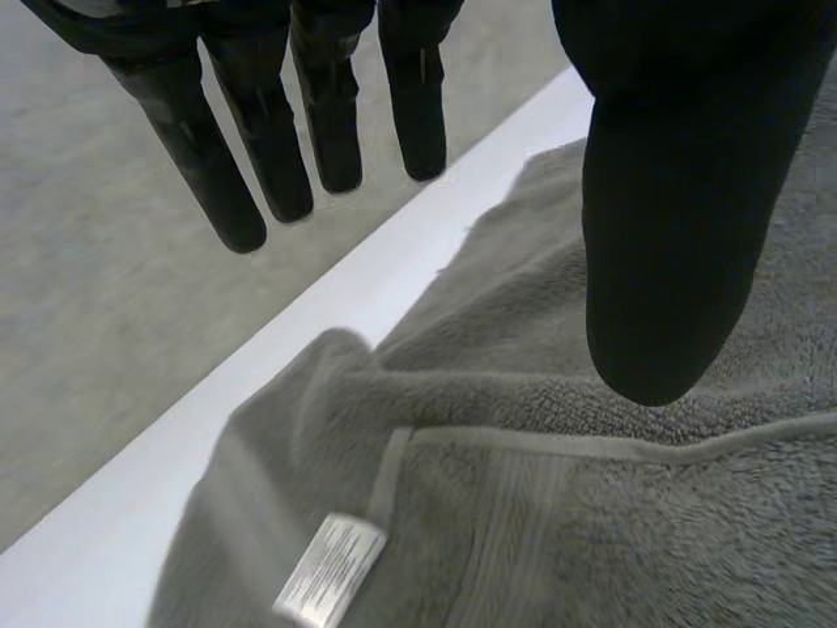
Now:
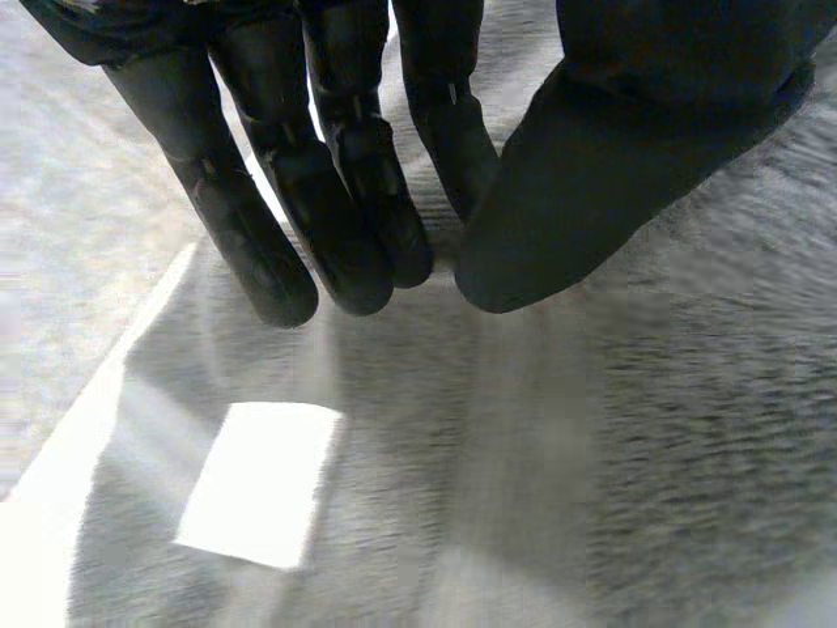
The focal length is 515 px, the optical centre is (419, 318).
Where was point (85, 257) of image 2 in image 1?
[212, 293]
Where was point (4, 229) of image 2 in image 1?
[162, 259]
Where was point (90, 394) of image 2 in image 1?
[180, 407]
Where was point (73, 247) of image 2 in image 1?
[205, 284]
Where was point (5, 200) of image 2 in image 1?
[170, 238]
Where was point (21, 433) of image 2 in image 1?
[119, 423]
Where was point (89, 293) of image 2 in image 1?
[205, 323]
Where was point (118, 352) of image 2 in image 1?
[211, 378]
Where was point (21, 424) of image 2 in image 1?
[121, 416]
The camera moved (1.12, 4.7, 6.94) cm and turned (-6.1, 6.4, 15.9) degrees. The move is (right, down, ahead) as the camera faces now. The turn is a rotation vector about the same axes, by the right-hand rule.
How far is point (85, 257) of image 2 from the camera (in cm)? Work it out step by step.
Same point in image 1: (212, 293)
Lens distortion: small
With the camera's turn undone = (212, 293) rotated by (6.1, -6.4, -15.9) degrees = (135, 305)
Shift in x = 135 - 85 = 50 px
Pixels from centre = 135 - 419 = -284 px
Depth = (focal length × move right - pixels from centre × move ahead) / shift = (515 × 1.12 - (-284) × 6.94) / 50 = (576.8 - (-1970.96)) / 50 = 2547.76 / 50 = 51.0 cm
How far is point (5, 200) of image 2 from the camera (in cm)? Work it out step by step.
Same point in image 1: (170, 238)
Lens distortion: small
With the camera's turn undone = (170, 238) rotated by (6.1, -6.4, -15.9) degrees = (69, 261)
Shift in x = 69 - 5 = 64 px
Pixels from centre = 69 - 419 = -350 px
Depth = (focal length × move right - pixels from centre × move ahead) / shift = (515 × 1.12 - (-350) × 6.94) / 64 = (576.8 - (-2429)) / 64 = 3005.8 / 64 = 47.0 cm
